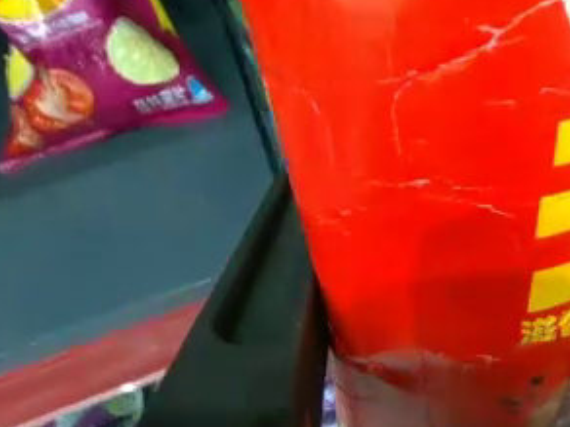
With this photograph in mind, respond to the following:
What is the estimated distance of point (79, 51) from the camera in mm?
443

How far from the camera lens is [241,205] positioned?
0.409 metres

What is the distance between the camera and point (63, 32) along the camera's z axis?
0.438 metres

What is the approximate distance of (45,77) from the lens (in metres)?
0.449

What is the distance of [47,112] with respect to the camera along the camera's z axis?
0.459m

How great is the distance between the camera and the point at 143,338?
37.2 centimetres

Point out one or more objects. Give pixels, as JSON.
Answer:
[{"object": "red chip can", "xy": [453, 69]}]
